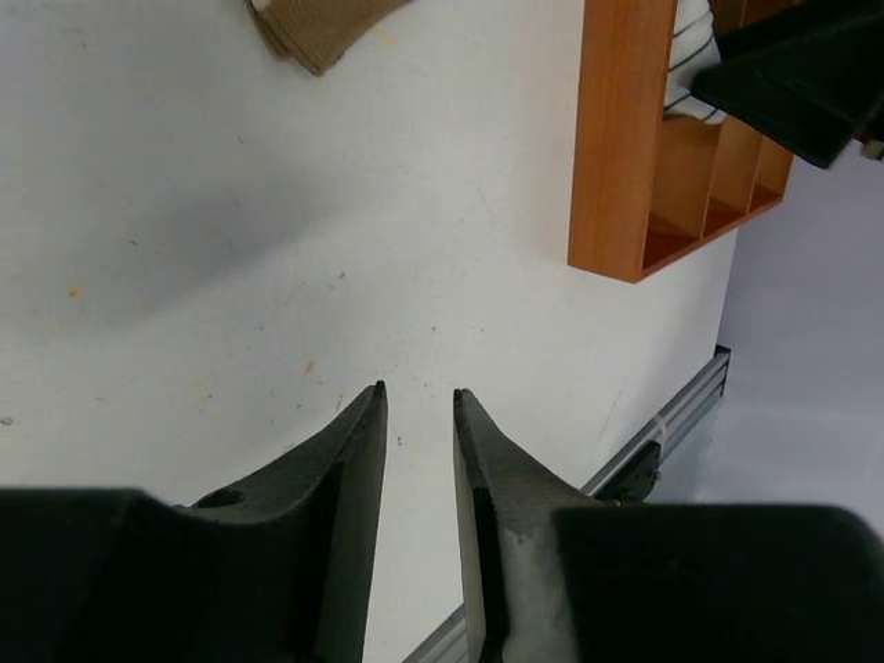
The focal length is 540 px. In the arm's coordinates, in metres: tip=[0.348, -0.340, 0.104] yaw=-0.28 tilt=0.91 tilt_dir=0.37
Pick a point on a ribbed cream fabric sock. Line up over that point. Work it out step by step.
Ribbed cream fabric sock: at (314, 31)
Going straight down, the gripper lands at: (258, 316)
Error right in the image ≈ 0.024 m
Error up in the image ≈ 0.098 m
Image right, in the arm's axes = (cos(yaw), sin(yaw)) = (cos(-0.28), sin(-0.28)) = (0.961, -0.276)
Image up, in the arm's axes = (-sin(yaw), cos(yaw)) = (0.276, 0.961)
Move = error right × image right + error up × image up = 0.024 × (0.961, -0.276) + 0.098 × (0.276, 0.961) = (0.050, 0.088) m
New position = tip + move = (0.348, -0.340) + (0.050, 0.088) = (0.398, -0.252) m
Length of the move = √(0.050² + 0.088²) = 0.101 m
Lined up before the move (within 0.02 m)? 0.101 ≥ 0.02, so no
